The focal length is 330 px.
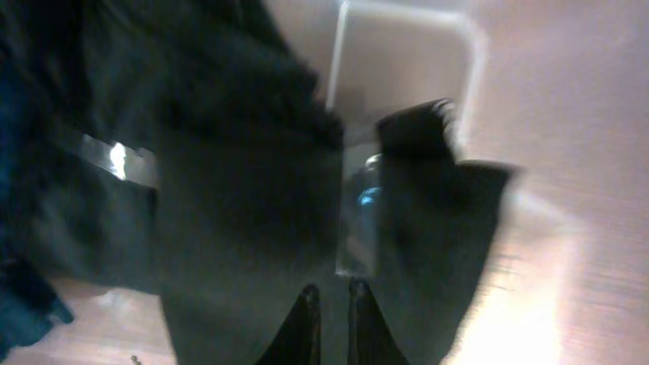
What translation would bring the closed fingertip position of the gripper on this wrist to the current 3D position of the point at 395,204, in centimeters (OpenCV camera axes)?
(3.5, -2.4, 6.0)

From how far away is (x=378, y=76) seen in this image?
0.185 metres

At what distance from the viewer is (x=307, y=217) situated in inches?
6.14

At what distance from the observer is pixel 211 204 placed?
0.153 meters

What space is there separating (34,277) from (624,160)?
33.9 centimetres

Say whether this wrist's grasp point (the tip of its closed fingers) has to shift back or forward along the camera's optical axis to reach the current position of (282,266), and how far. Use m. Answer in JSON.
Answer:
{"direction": "forward", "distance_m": 0.064}

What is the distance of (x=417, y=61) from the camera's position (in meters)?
0.183

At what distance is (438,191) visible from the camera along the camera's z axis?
0.153 meters

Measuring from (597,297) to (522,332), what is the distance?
0.168 ft

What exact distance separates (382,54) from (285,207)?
10.2 centimetres

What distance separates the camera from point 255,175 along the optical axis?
0.503ft

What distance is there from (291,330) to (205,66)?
0.452ft

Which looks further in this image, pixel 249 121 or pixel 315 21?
pixel 315 21

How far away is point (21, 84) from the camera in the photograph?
0.155 meters

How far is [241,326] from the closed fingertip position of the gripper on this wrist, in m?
0.094

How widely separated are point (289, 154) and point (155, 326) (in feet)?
0.521

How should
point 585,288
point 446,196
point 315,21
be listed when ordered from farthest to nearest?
point 585,288, point 315,21, point 446,196

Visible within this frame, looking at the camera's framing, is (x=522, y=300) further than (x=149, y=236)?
Yes

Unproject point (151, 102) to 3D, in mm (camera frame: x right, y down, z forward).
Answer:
(-81, -38, 157)

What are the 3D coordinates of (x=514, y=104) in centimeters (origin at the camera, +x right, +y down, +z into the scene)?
(11.0, -4.4, 18.7)

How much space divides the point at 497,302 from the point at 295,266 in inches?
5.57

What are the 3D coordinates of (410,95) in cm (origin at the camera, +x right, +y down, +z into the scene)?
(5.0, -4.9, 18.7)

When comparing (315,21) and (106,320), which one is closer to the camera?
(315,21)

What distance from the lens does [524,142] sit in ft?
0.626

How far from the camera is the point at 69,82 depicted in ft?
0.523

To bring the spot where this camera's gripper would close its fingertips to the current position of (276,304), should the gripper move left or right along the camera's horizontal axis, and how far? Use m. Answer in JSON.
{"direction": "left", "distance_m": 0.022}

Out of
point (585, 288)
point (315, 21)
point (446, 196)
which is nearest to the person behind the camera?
point (446, 196)
